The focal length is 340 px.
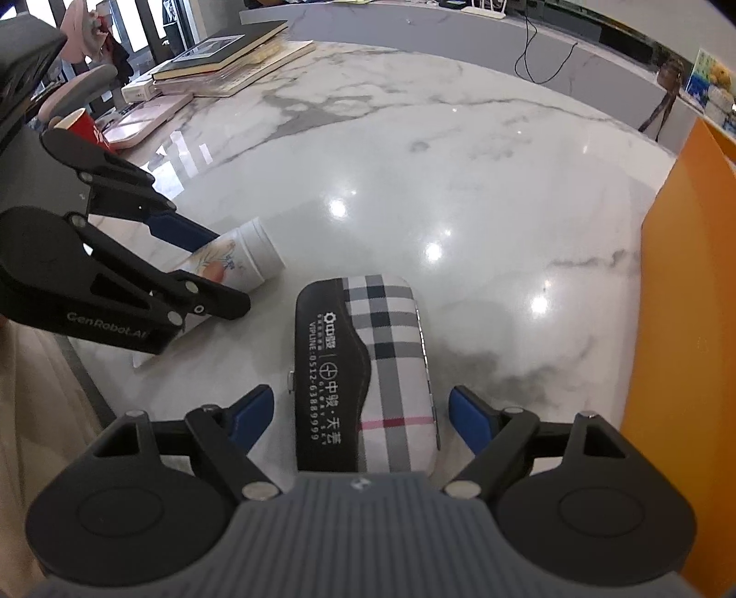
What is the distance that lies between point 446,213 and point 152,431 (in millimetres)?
216

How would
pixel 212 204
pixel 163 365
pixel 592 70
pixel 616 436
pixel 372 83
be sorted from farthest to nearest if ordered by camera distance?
1. pixel 592 70
2. pixel 372 83
3. pixel 212 204
4. pixel 163 365
5. pixel 616 436

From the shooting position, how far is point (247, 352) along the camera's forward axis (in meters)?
0.183

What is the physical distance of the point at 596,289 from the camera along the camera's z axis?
191mm

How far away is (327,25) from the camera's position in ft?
4.788

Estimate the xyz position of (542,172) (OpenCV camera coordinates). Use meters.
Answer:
(0.156, -0.119, 0.254)

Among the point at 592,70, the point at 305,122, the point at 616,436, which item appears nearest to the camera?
the point at 616,436

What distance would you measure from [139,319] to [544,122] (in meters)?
0.405

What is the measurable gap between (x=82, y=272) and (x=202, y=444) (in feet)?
0.261

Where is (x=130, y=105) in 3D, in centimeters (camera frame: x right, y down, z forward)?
(-38.7, -34.1, 40.2)

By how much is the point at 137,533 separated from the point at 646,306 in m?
0.264

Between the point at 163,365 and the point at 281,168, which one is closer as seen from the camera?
the point at 163,365

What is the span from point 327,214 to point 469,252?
0.329 feet

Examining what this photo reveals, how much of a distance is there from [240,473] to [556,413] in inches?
6.22

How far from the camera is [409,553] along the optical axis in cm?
4.1

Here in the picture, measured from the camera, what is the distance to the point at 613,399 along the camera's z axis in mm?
153

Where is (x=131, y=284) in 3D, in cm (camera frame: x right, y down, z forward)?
(-8.8, -1.0, 11.0)

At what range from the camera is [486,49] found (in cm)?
117.0

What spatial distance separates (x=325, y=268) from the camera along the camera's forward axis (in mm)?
210

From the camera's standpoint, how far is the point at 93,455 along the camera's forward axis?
0.183ft

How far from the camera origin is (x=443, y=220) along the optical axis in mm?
226

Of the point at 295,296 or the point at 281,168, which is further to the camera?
the point at 281,168

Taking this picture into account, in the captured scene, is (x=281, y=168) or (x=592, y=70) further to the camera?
(x=592, y=70)
